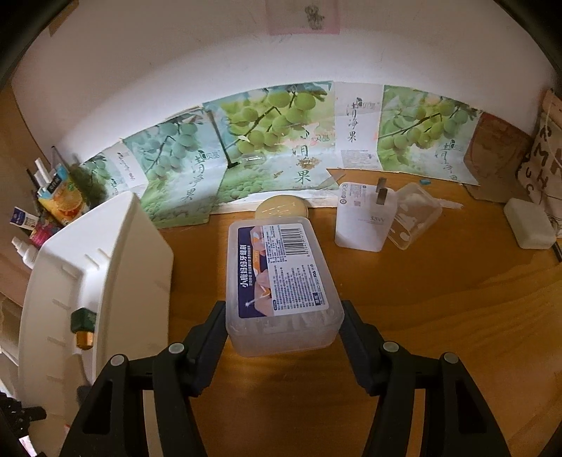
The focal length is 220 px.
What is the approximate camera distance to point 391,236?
0.206 meters

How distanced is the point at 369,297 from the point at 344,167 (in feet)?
0.588

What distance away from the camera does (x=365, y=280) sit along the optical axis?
188 mm

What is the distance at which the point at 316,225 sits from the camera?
0.755ft

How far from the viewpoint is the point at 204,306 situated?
196 mm

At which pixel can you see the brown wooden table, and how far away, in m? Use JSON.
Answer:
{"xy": [438, 316], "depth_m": 0.155}

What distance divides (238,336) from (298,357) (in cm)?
9.1

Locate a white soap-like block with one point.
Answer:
(530,229)

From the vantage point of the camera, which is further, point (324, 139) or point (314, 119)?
point (324, 139)

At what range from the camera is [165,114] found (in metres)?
0.233

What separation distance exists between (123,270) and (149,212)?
0.196 metres

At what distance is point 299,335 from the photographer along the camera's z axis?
98mm

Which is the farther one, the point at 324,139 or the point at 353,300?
the point at 324,139

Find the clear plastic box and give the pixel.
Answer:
(281, 277)

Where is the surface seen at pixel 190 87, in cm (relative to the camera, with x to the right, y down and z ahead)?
(-12.2, -20.8, 20.5)

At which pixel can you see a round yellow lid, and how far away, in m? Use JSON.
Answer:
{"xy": [282, 207], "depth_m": 0.225}

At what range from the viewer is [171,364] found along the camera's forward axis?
0.200 ft

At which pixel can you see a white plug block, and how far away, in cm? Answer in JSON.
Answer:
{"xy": [363, 219], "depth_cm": 16.7}

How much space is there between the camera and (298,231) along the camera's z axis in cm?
12.9

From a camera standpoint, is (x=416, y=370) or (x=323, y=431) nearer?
(x=416, y=370)

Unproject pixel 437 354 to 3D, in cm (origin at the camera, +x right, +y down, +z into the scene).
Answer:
(13.4, 9.3, 13.7)

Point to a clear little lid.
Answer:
[415, 216]

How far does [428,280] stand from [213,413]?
0.232 m
